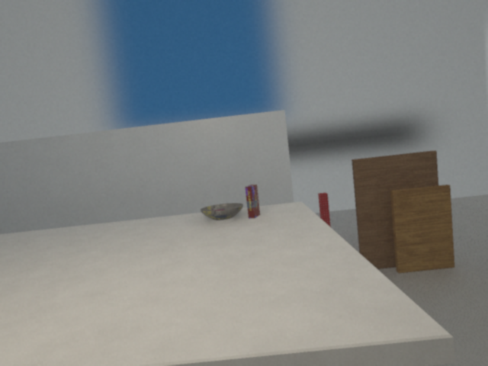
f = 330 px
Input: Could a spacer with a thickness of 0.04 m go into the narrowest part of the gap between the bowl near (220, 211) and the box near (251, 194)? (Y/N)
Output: N
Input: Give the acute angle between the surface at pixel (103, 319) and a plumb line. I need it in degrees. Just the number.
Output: 90
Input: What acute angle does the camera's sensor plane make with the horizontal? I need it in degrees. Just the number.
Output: 85
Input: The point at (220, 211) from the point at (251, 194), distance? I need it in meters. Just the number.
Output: 0.10
